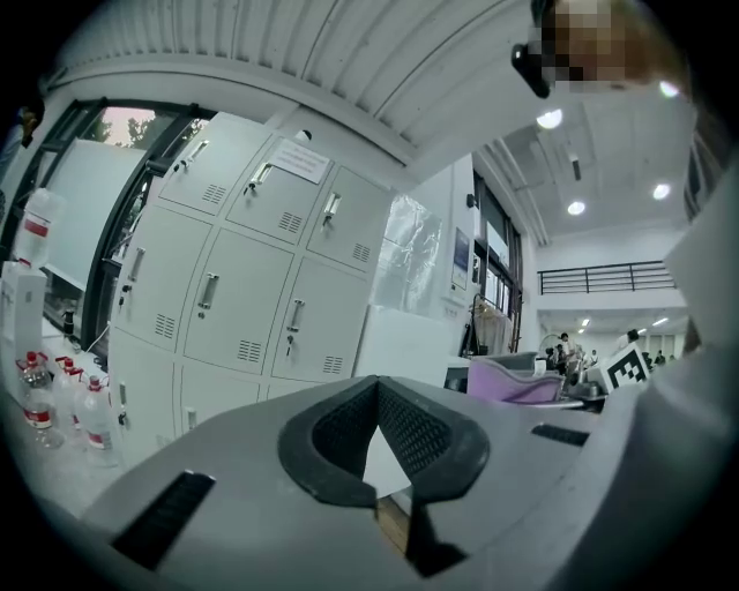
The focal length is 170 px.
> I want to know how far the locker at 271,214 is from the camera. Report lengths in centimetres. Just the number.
51.7
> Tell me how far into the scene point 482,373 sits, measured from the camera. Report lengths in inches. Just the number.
6.7
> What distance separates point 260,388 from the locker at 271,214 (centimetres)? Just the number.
58.5
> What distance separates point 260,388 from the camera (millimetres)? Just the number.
471
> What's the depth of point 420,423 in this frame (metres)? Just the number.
0.068
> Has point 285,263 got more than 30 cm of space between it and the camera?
yes
